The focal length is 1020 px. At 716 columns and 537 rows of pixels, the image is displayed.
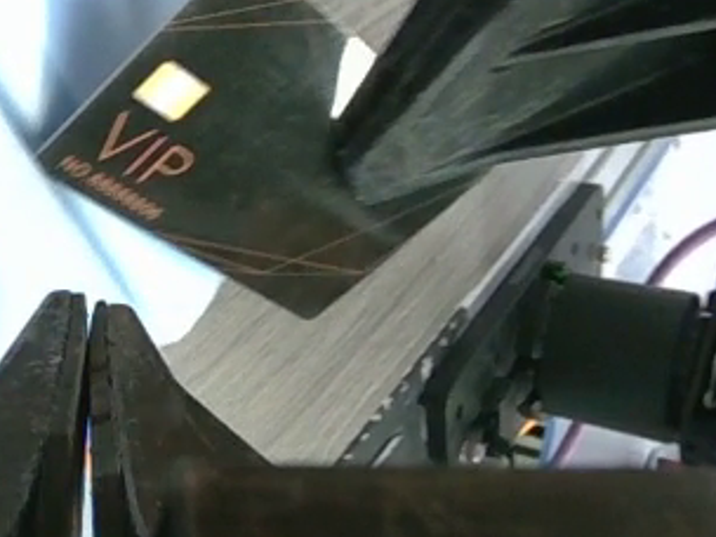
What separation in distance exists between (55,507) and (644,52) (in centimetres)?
15.6

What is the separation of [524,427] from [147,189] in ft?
1.04

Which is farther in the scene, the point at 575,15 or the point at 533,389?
the point at 533,389

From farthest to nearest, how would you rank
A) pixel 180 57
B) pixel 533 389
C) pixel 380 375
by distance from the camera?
pixel 533 389 > pixel 380 375 > pixel 180 57

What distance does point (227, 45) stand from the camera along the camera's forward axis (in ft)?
0.56

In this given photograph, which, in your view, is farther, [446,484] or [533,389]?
[533,389]

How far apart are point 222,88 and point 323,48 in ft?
0.06

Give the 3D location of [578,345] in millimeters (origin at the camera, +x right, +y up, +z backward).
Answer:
(84, -30, -445)

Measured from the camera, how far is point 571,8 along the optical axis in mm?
189

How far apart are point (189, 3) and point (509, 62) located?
0.06 m

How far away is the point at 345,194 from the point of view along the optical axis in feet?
0.68

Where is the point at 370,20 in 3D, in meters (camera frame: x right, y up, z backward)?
(0.003, 0.074, -0.307)

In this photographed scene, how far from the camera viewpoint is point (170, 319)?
0.22 metres

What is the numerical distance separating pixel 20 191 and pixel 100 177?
17 millimetres

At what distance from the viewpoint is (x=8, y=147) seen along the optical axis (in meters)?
0.16

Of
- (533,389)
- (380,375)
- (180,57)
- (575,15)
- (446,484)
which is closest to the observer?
(446,484)

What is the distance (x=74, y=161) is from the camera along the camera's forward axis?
0.17 meters

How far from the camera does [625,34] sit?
0.19 metres

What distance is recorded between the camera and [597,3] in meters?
0.19

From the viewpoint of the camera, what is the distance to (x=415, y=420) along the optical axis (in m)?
0.39

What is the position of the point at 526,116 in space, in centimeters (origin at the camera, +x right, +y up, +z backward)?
(3.0, 2.9, -20.4)

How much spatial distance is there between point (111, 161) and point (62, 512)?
0.330ft
